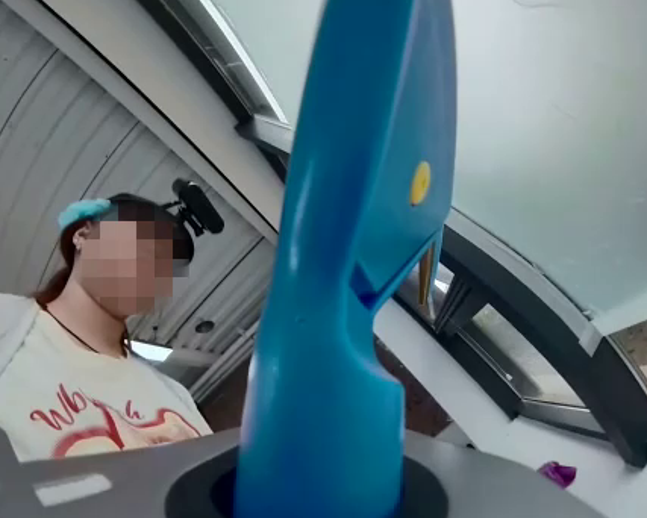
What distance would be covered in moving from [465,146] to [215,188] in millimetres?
1589

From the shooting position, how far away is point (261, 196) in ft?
5.791

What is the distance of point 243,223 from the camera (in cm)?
211.4

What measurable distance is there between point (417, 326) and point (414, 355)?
180 mm

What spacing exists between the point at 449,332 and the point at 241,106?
5.871 feet

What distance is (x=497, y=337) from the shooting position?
1118mm

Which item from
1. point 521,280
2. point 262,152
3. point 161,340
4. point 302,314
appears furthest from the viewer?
point 161,340

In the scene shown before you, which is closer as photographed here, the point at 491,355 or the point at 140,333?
the point at 491,355

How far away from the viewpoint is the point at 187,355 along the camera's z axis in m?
2.380

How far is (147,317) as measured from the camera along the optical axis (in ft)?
6.197

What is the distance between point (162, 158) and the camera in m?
1.377

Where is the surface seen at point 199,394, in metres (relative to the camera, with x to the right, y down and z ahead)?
(-1.700, 1.786, 2.513)

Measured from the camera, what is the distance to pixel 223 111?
1.234 metres

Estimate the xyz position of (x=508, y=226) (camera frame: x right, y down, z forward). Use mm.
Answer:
(417, -88, 449)

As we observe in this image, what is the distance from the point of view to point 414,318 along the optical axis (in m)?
1.354

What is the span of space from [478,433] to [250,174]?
7.213 feet

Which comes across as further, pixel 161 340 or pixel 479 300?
pixel 161 340
